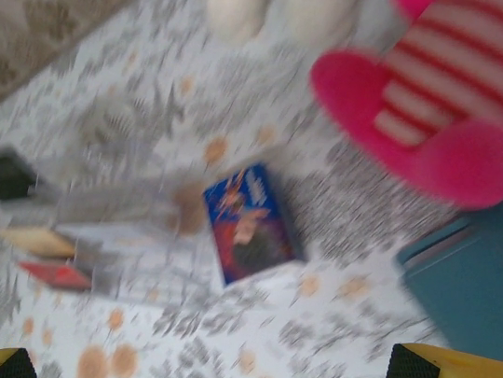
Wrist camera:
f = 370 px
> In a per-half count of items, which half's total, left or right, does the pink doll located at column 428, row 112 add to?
Right
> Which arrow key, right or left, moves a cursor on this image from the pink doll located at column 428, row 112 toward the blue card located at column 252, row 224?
Left
